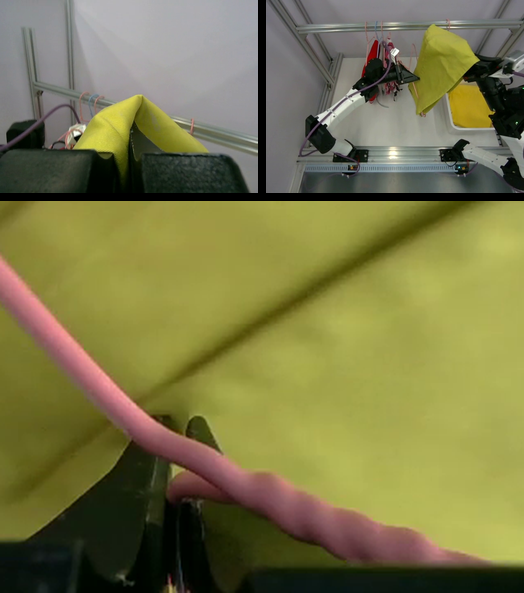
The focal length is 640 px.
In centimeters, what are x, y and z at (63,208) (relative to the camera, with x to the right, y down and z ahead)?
(-4.0, -3.8, 12.4)

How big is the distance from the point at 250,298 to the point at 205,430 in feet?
0.099

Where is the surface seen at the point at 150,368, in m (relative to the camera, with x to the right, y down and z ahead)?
(-0.025, -0.006, 0.143)

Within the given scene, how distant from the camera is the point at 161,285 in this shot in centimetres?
13.5

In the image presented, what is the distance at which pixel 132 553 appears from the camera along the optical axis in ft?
0.243

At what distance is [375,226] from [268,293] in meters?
0.026

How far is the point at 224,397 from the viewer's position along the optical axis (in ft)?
0.484

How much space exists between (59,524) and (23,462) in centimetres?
7.1

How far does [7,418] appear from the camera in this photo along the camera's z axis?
5.65 inches

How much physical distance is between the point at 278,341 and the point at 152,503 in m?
0.061

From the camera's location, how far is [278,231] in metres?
0.135

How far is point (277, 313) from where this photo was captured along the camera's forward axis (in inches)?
5.67

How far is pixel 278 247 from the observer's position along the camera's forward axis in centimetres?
13.7

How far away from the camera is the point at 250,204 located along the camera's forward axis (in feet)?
0.430

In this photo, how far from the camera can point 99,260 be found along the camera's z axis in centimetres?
13.0

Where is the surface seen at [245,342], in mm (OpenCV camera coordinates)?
(-4, -12, 144)
